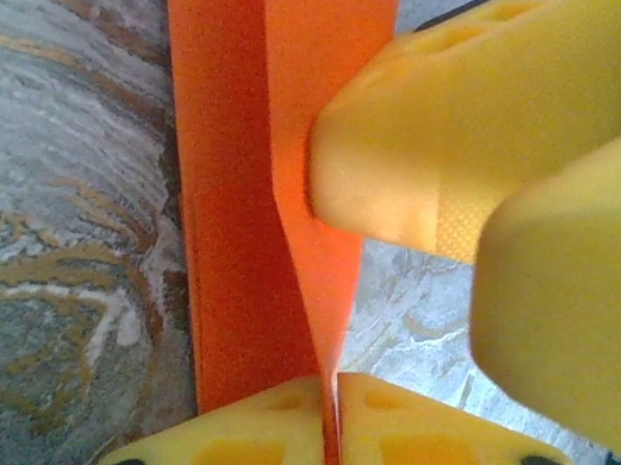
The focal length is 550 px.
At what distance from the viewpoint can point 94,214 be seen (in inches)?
2.69

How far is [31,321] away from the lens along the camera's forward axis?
64mm

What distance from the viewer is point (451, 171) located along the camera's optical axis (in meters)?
0.072

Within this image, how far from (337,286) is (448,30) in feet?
0.154

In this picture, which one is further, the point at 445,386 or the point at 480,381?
the point at 480,381

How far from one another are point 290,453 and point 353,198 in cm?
3.3

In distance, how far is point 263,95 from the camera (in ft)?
0.252

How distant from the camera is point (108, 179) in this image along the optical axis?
0.227 ft

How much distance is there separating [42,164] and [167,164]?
1.7 centimetres

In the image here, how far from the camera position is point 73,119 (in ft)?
0.212

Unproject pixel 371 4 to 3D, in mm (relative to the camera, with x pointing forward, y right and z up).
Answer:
(97, 11, 41)

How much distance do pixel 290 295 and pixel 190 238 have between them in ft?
0.063

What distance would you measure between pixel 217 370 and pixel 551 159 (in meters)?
0.057

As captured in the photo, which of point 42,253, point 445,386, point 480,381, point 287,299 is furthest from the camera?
point 480,381

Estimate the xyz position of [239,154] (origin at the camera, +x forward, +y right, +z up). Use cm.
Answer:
(7.7, -1.0, 1.1)

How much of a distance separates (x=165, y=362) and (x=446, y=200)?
4.5 cm

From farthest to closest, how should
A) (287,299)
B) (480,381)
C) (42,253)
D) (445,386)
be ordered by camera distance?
(480,381) → (445,386) → (287,299) → (42,253)

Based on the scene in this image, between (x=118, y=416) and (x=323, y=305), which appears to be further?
(x=323, y=305)

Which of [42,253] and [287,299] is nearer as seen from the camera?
[42,253]

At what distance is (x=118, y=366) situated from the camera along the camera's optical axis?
7.3 centimetres

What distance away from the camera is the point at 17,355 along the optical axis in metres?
0.063

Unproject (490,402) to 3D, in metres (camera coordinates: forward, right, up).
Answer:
(0.186, 0.060, -0.057)

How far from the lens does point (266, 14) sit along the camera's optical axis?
0.075 meters
